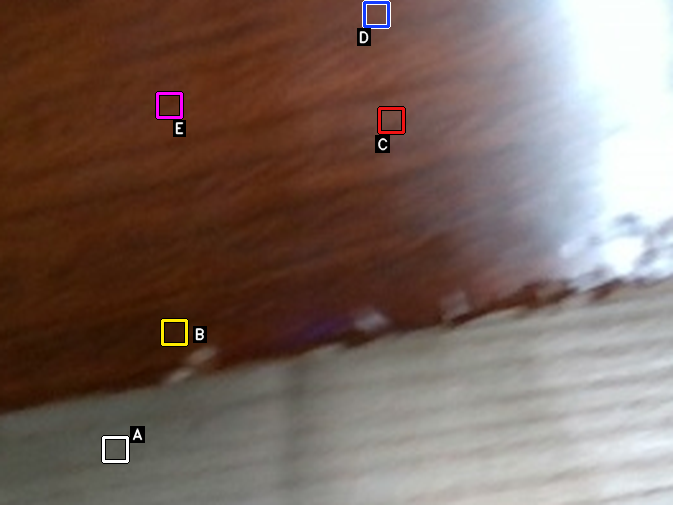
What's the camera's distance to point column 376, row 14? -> Approximately 12.2cm.
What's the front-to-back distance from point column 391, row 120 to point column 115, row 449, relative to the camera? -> Approximately 8.8cm.
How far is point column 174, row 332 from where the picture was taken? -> Approximately 12.1cm.
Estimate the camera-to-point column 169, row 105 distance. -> Approximately 12.2cm.
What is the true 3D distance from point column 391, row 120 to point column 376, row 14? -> Approximately 1.3cm.
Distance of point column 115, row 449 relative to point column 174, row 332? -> Approximately 9.8cm.
